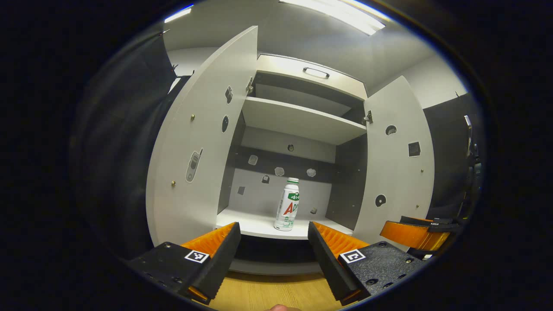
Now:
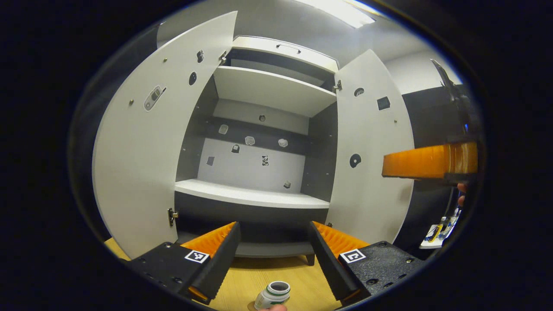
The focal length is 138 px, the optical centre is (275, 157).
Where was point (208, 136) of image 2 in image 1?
[238, 166]
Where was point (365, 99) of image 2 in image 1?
[396, 139]
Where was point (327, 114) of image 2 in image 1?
[356, 147]
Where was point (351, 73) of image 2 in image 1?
[383, 104]
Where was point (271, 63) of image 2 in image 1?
[298, 89]
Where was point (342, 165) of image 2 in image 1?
[368, 201]
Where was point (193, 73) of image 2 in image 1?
[225, 118]
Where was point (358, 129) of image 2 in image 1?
[386, 171]
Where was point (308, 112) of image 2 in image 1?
[336, 140]
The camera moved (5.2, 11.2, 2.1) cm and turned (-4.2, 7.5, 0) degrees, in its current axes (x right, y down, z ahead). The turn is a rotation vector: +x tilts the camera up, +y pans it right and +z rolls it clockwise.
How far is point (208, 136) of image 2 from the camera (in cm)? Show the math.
Match in image 1: (238, 166)
Lens distortion: too large to triangulate
Depth ≈ 57.2 cm
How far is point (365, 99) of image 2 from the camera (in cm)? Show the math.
Match in image 1: (396, 139)
Lens distortion: too large to triangulate
Depth ≈ 30.6 cm
